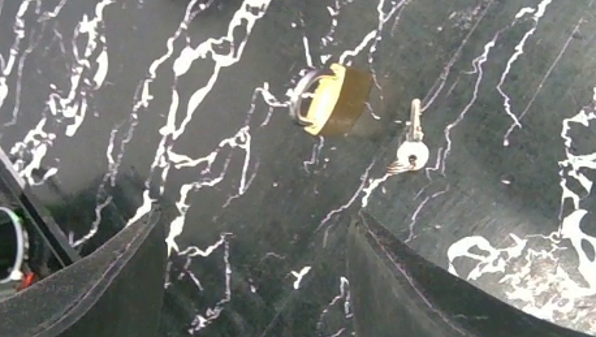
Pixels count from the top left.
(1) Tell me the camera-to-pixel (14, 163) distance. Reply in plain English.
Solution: Somewhere near 0.49 m.
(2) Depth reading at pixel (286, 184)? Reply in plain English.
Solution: It's roughly 0.33 m from the lens.
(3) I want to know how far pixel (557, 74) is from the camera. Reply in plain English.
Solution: I'd estimate 0.25 m.
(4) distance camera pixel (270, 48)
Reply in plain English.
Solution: I'd estimate 0.33 m.
